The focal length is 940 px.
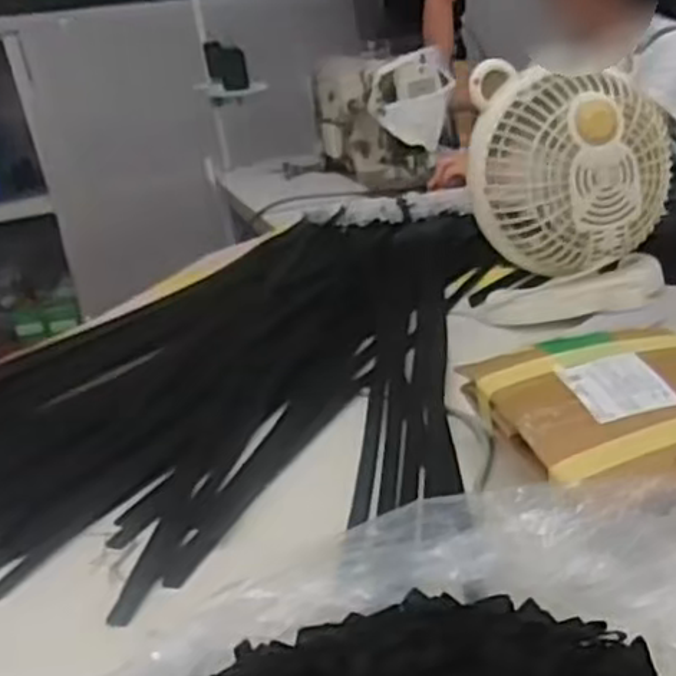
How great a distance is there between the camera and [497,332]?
41.07 inches

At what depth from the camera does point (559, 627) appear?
1.700 ft

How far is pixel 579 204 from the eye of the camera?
3.124 feet

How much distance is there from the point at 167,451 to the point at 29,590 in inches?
8.12

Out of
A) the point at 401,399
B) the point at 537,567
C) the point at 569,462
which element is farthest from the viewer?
the point at 401,399

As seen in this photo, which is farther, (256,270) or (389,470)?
(256,270)

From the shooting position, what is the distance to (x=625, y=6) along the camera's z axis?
1920mm

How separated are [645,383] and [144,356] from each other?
0.598m

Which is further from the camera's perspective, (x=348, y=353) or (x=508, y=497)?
(x=348, y=353)

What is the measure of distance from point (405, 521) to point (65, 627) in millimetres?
250

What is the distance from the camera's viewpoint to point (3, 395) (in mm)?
1066

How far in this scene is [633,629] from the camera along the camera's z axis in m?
0.513

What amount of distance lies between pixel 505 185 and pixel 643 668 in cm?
60.2

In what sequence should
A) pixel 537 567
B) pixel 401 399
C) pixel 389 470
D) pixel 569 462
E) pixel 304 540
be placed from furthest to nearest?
pixel 401 399
pixel 389 470
pixel 304 540
pixel 569 462
pixel 537 567

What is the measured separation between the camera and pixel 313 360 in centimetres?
102.4

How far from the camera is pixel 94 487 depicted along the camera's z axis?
2.710ft

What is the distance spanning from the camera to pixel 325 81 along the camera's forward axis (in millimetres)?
2045

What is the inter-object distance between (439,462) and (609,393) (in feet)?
0.516

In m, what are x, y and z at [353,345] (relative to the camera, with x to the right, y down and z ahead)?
(0.019, 0.009, 1.050)

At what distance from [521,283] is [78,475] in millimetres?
541

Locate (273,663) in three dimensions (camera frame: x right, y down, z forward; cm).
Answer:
(-3.6, 17.9, 51.0)

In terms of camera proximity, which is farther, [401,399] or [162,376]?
[162,376]

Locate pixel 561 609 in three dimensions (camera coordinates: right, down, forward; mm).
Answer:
(133, 162, 536)
